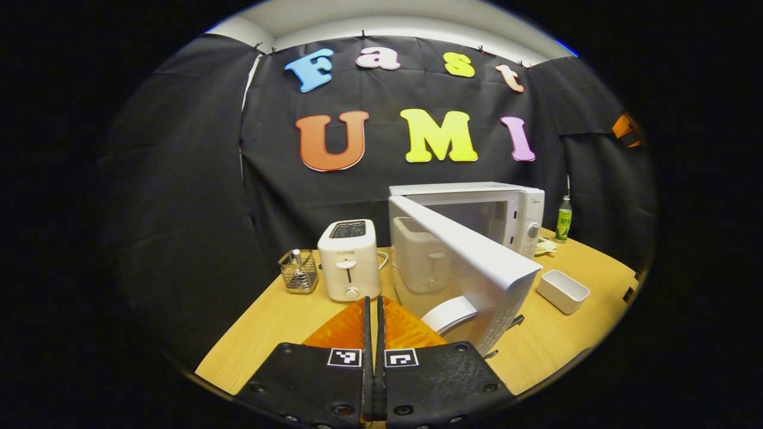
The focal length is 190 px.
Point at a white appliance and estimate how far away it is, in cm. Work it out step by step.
Location: (348, 239)
Edges: (320, 263), (377, 257)
Apparent span = sqrt((377 - 320)^2 + (263 - 257)^2) = 57 px
Actual span: about 11.3 cm
Depth = focal length * actual span / apparent span = 190 * 11.3 / 57 = 37.7 cm
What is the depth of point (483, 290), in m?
0.10
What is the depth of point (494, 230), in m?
0.45
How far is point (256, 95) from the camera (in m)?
0.58
